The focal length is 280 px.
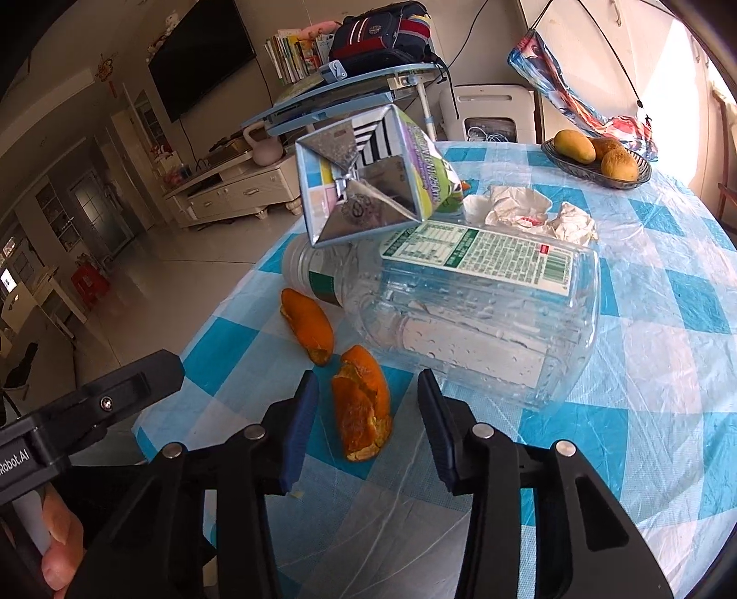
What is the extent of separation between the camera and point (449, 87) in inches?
29.32

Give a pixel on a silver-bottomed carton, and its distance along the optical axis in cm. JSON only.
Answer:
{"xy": [369, 184], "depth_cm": 8.5}

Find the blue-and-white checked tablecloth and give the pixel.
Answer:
(668, 415)

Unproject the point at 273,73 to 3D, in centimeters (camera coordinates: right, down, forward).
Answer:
(-54.9, -135.1, 113.9)

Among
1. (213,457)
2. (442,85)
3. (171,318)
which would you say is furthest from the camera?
(171,318)

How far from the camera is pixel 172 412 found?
0.492 feet

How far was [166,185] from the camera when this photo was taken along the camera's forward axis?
6.162 feet

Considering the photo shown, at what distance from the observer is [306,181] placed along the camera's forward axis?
93mm

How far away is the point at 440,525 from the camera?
8.0 centimetres

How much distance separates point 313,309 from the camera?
0.527 ft

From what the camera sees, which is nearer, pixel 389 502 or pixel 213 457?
pixel 213 457

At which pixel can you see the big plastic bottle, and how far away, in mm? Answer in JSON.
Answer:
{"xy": [475, 314], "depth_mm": 90}

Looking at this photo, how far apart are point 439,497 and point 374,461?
0.03 meters

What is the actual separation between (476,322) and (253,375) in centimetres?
13.0

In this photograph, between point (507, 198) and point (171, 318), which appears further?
point (171, 318)

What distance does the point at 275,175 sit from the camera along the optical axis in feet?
4.10

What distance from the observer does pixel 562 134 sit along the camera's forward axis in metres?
0.24

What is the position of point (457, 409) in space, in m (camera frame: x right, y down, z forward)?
(0.029, 0.033, 0.086)

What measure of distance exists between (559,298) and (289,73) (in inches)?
58.25
